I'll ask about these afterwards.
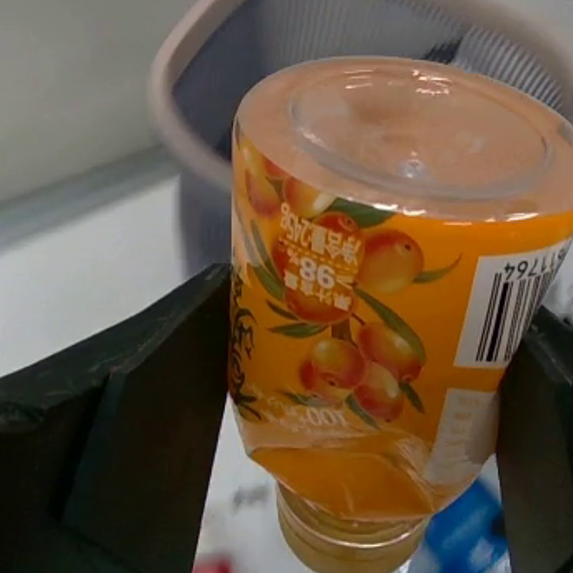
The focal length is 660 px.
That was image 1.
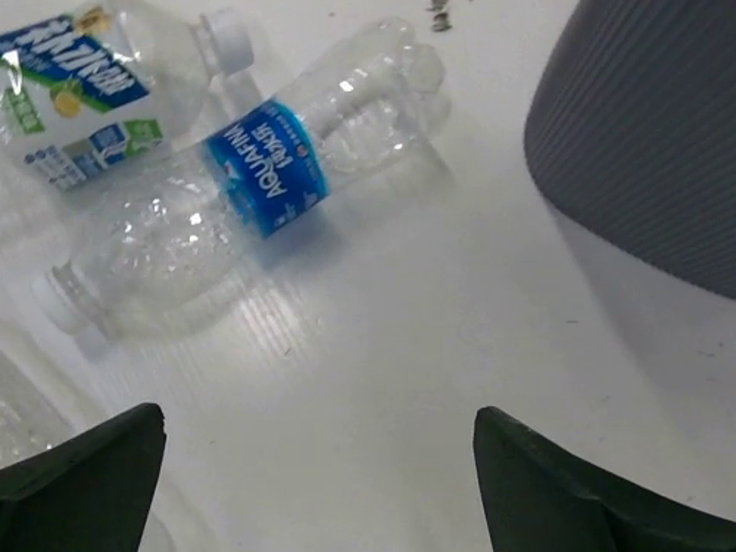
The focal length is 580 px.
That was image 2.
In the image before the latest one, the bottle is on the right.
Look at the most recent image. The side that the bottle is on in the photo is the left.
